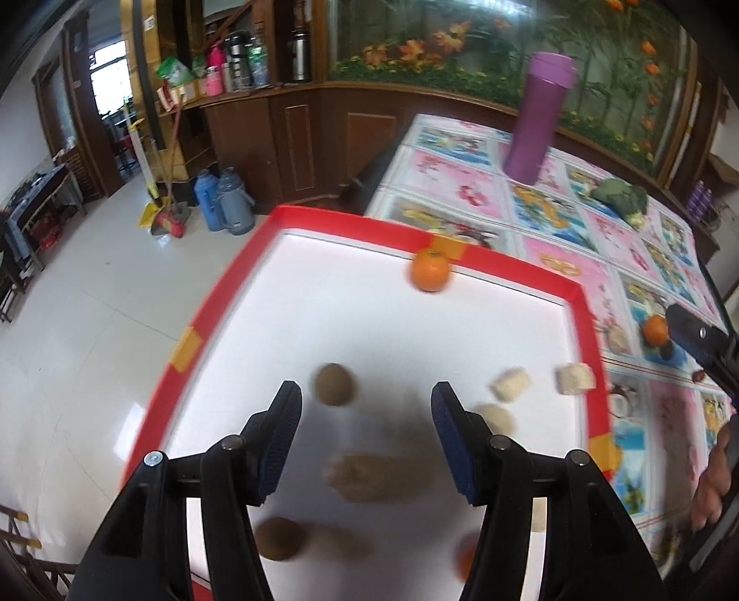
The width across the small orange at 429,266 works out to 2.9cm.
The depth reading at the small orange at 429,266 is 18.8cm.
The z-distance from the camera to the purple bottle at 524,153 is 32.6cm.
